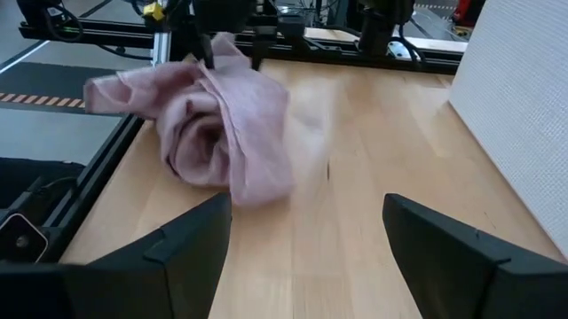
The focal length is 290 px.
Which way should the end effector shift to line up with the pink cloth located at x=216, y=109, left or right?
Left
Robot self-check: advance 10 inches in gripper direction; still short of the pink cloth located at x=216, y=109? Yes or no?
No
